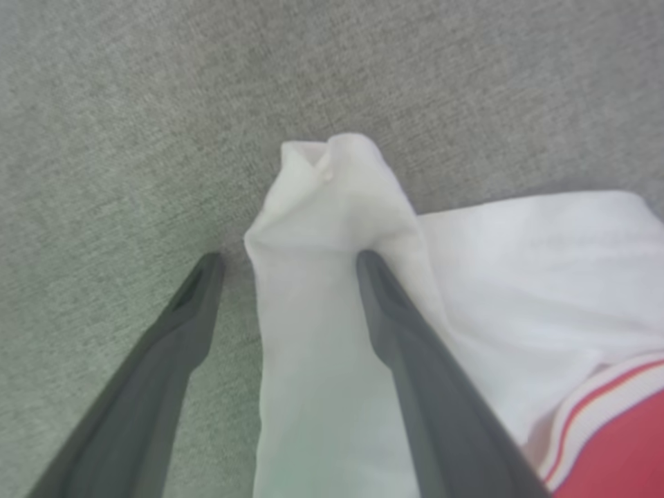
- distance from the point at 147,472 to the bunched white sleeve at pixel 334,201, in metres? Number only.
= 0.072
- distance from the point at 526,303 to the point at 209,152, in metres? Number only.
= 0.095
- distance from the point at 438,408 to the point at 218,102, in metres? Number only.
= 0.084
